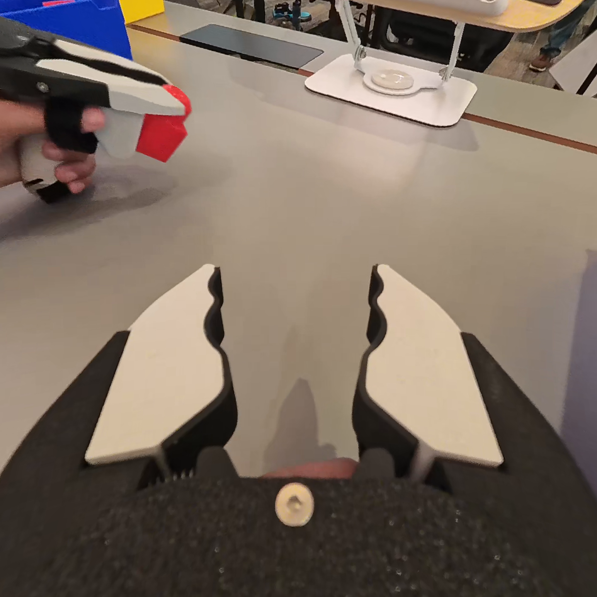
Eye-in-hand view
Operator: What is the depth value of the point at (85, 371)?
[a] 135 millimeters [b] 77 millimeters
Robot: b
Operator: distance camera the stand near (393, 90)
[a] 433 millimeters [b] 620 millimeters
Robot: a
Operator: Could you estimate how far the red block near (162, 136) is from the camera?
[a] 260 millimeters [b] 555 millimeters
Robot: a
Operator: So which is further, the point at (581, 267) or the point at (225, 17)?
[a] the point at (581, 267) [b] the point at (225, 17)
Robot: b
